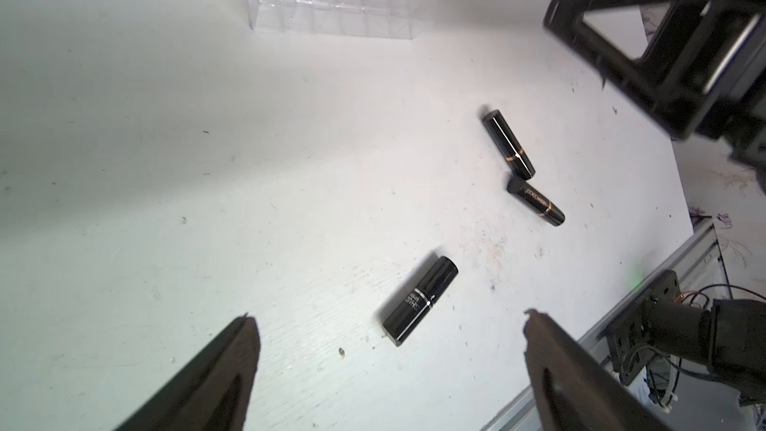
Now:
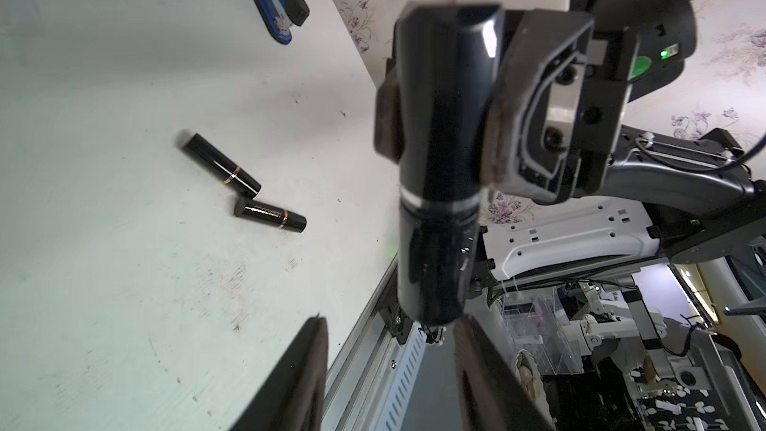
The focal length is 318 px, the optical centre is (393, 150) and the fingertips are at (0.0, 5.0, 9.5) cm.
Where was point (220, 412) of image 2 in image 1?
[472, 348]
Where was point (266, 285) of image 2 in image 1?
[518, 262]
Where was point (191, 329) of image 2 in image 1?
[466, 273]
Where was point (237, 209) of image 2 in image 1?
[511, 186]
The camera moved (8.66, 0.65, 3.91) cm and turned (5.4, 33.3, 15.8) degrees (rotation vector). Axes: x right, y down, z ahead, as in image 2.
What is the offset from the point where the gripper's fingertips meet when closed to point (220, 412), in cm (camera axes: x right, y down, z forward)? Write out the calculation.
Same point in image 1: (472, 348)
Lens distortion: small
Corrected for the turn = (472, 348) rotated by (-5.4, -33.3, -15.8) degrees = (342, 383)
Disparity in x = 342 - 220 = 122 px
Pixels from centre = 342 - 393 = -51 px
Depth = (focal length * move right - pixels from centre * move ahead) / disparity = (318 * 8.66 - (-51) * 3.91) / 122 = (2753.88 - (-199.41)) / 122 = 2953.29 / 122 = 24.2 cm
Right of the camera: about -13.2 cm
Down from the camera: about 18.8 cm
Offset = (right, down, depth) - fingertips = (-13.2, 18.8, 24.2) - (0.0, 5.0, 9.5) = (-13.2, 13.8, 14.7) cm
Is that point where the fingertips would close? no
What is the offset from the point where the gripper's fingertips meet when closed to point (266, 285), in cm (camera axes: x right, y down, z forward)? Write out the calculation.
Same point in image 1: (518, 262)
Lens distortion: small
Corrected for the turn = (518, 262) rotated by (-5.4, -33.3, -15.8) degrees = (358, 275)
Disparity in x = 358 - 266 = 92 px
Pixels from centre = 358 - 393 = -35 px
Depth = (focal length * move right - pixels from centre * move ahead) / disparity = (318 * 8.66 - (-35) * 3.91) / 92 = (2753.88 - (-136.85)) / 92 = 2890.73 / 92 = 31.4 cm
Right of the camera: about -12.6 cm
Down from the camera: about 12.6 cm
Offset = (right, down, depth) - fingertips = (-12.6, 12.6, 31.4) - (0.0, 5.0, 9.5) = (-12.6, 7.6, 21.9) cm
Is that point where the fingertips would close? no
